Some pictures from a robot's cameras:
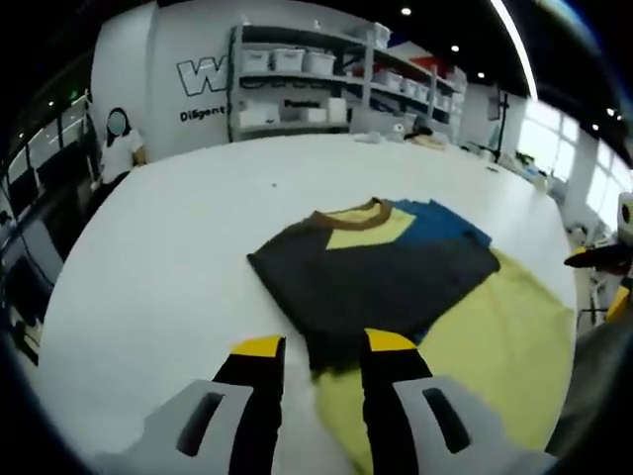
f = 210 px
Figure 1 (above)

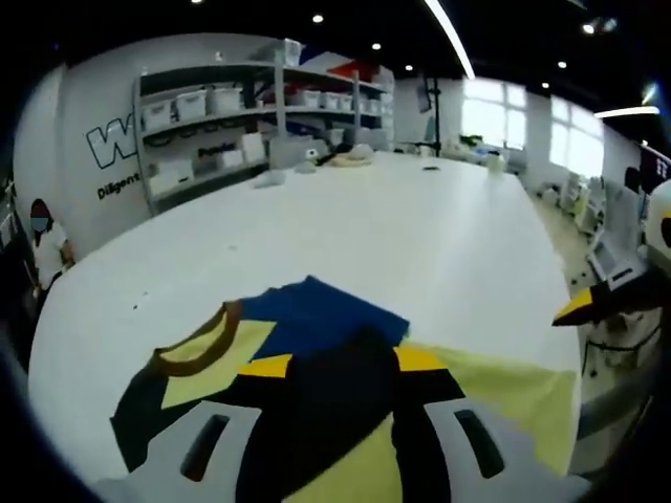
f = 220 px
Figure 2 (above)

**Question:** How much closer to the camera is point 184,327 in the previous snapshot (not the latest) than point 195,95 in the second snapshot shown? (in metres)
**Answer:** 1.096m

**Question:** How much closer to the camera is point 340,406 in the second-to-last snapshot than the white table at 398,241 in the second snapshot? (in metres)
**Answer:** 0.286m

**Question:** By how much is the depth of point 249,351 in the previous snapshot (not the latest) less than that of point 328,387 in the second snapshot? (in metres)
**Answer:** 0.078m

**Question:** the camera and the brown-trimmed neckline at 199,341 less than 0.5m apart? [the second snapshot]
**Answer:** yes

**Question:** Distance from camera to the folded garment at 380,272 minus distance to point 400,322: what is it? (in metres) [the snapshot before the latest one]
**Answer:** about 0.050m

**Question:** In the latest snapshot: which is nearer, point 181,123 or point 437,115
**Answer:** point 181,123

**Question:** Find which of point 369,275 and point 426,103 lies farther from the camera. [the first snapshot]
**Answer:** point 426,103

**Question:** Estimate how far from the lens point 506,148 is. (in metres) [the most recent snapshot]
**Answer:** about 3.738m

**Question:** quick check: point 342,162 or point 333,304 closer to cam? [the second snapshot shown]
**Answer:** point 333,304

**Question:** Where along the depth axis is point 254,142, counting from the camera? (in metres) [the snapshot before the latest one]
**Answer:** about 0.798m

